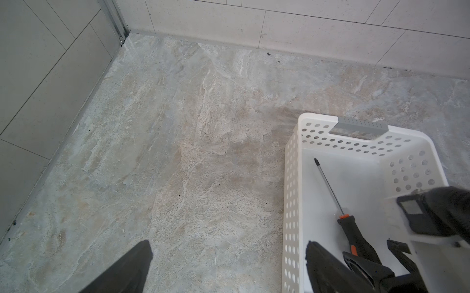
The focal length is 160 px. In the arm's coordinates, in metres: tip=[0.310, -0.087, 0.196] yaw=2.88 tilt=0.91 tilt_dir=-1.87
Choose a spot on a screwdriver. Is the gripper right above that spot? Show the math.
Screwdriver: at (363, 249)
Spot straight below the gripper: (221, 241)
Gap right in the picture: about 0.207 m
Gap up in the picture: about -0.011 m
Picture right, in the arm's axes = (cos(yaw), sin(yaw)) = (cos(2.88), sin(2.88)) = (-0.966, 0.259)
Picture up, in the arm's axes = (-sin(yaw), cos(yaw)) = (-0.259, -0.966)
Move = gap right * picture right + gap up * picture up = 0.207 * (-0.966, 0.259) + (-0.011) * (-0.259, -0.966) = (-0.197, 0.064) m
New position = tip + move = (0.310, -0.087) + (-0.197, 0.064) = (0.113, -0.023) m
Distance to move = sqrt((-0.197)^2 + 0.064^2) = 0.207 m
Lined up (within 0.02 m)? 0.207 >= 0.02, so no
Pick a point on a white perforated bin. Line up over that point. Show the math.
White perforated bin: at (372, 170)
Spot straight below the gripper: (221, 241)
Gap right in the picture: about 0.293 m
Gap up in the picture: about 0.114 m
Picture right, in the arm's axes = (cos(yaw), sin(yaw)) = (cos(2.88), sin(2.88)) = (-0.966, 0.259)
Picture up, in the arm's axes = (-sin(yaw), cos(yaw)) = (-0.259, -0.966)
Move = gap right * picture right + gap up * picture up = 0.293 * (-0.966, 0.259) + 0.114 * (-0.259, -0.966) = (-0.313, -0.034) m
New position = tip + move = (0.310, -0.087) + (-0.313, -0.034) = (-0.003, -0.121) m
Distance to move = sqrt((-0.313)^2 + (-0.034)^2) = 0.315 m
Lined up before the move (within 0.02 m)? 0.315 >= 0.02, so no
